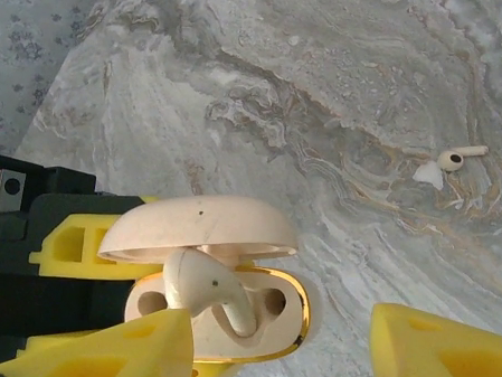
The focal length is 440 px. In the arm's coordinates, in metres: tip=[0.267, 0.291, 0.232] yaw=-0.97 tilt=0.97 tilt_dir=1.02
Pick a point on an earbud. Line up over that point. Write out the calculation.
Earbud: pixel (199, 283)
Going straight down, the gripper lands at: (460, 339)
Error right in the image ≈ -0.022 m
Error up in the image ≈ 0.012 m
Image right, in the arm's axes = (cos(yaw), sin(yaw)) = (cos(-0.97), sin(-0.97)) = (0.565, -0.825)
Image up, in the arm's axes = (-sin(yaw), cos(yaw)) = (0.825, 0.565)
Move = error right × image right + error up × image up = -0.022 × (0.565, -0.825) + 0.012 × (0.825, 0.565) = (-0.003, 0.025) m
Goal = tip + move = (0.267, 0.291) + (-0.003, 0.025) = (0.264, 0.316) m
Distance to move = √((-0.003)² + 0.025²) = 0.025 m
Lined up before moving (within 0.02 m)? 0.025 ≥ 0.02, so no
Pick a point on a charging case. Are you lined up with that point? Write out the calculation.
Charging case: pixel (238, 231)
Going straight down, the gripper lands at: (460, 339)
Error right in the image ≈ -0.012 m
Error up in the image ≈ 0.024 m
Image right, in the arm's axes = (cos(yaw), sin(yaw)) = (cos(-0.97), sin(-0.97)) = (0.565, -0.825)
Image up, in the arm's axes = (-sin(yaw), cos(yaw)) = (0.825, 0.565)
Move = error right × image right + error up × image up = -0.012 × (0.565, -0.825) + 0.024 × (0.825, 0.565) = (0.013, 0.023) m
Goal = tip + move = (0.267, 0.291) + (0.013, 0.023) = (0.280, 0.314) m
Distance to move = √(0.013² + 0.023²) = 0.026 m
Lined up (within 0.02 m)? 0.026 ≥ 0.02, so no
